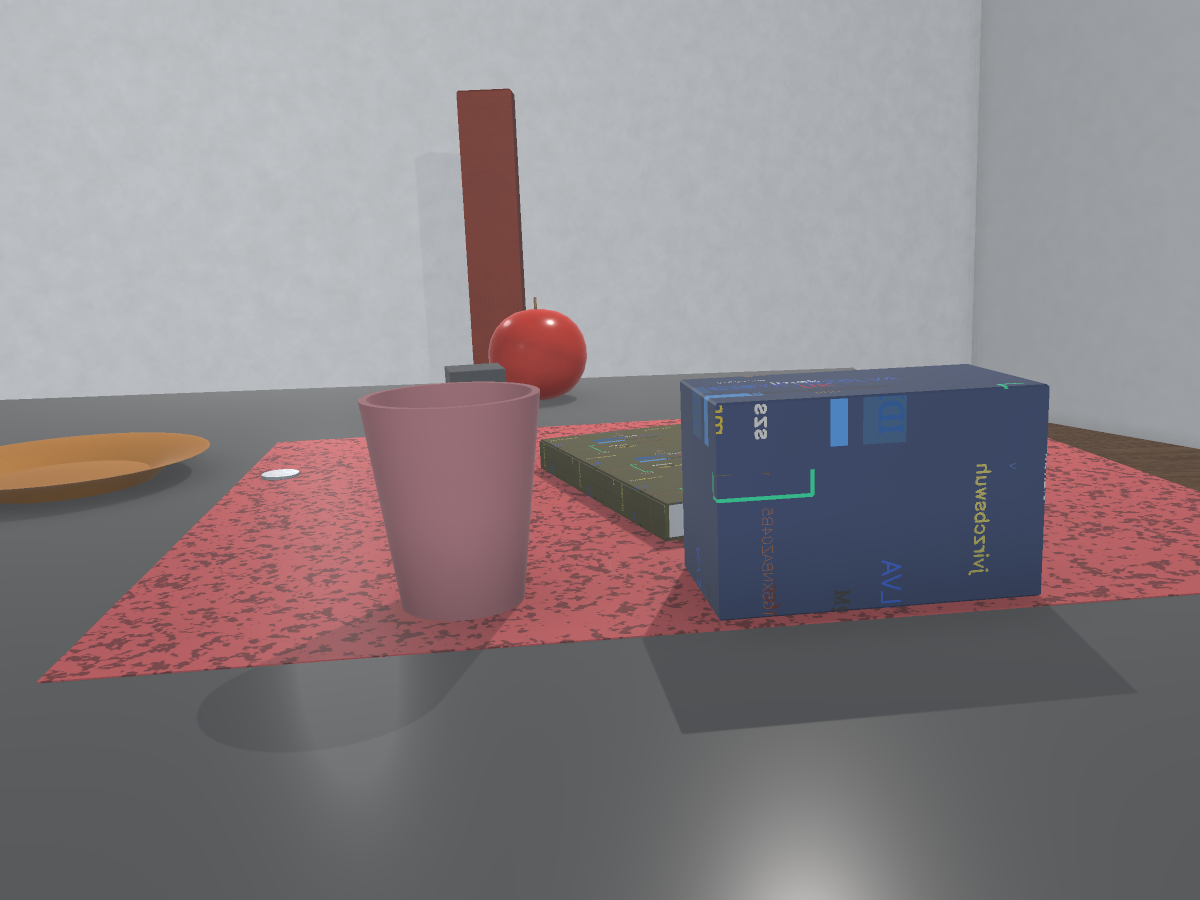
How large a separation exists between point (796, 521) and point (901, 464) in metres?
0.042

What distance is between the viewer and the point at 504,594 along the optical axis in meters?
0.401

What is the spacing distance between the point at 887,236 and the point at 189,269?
8.025 feet

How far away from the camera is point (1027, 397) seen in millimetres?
381

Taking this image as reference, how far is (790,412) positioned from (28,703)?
26.5 centimetres

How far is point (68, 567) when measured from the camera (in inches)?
19.11

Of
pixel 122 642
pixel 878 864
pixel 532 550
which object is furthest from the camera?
pixel 532 550

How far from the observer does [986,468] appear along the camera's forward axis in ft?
1.262

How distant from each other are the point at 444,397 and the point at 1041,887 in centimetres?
28.2

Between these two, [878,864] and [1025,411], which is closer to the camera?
[878,864]

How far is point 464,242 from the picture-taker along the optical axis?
3318mm

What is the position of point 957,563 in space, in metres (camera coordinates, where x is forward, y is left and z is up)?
(0.391, -0.130, -0.041)

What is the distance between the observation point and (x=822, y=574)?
385 millimetres

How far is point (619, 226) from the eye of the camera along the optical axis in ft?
11.587

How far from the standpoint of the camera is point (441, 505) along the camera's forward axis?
1.252 ft

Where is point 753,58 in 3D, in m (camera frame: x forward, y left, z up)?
(3.643, -0.519, 1.324)

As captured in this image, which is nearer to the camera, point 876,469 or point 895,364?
point 876,469

